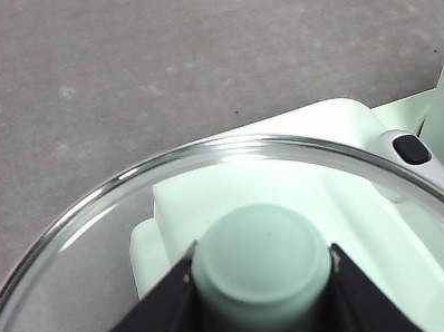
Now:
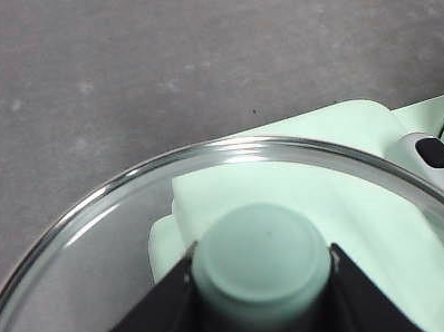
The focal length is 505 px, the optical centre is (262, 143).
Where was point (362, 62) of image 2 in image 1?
[343, 61]
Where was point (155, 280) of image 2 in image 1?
[139, 284]
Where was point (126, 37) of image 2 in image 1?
[108, 40]
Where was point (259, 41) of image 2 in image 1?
[241, 42]
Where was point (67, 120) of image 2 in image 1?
[48, 125]
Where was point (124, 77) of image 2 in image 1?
[106, 80]
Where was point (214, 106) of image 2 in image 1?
[197, 107]
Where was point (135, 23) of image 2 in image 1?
[116, 26]
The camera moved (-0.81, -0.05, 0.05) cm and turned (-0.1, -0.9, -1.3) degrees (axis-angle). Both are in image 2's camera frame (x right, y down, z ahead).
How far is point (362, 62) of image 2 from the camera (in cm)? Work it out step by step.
Same point in image 1: (343, 61)
Lens distortion: small
With the camera's turn undone = (343, 61) rotated by (0.1, 0.9, 1.3) degrees = (353, 62)
Shift in x = 353 - 362 = -9 px, too small to triangulate
Depth by eye: about 51.8 cm
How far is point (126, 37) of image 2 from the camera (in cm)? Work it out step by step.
Same point in image 1: (108, 40)
Lens distortion: small
With the camera's turn undone = (108, 40) rotated by (0.1, 0.9, 1.3) degrees = (119, 36)
Shift in x = 119 - 126 = -7 px, too small to triangulate
Depth by eye: about 53.7 cm
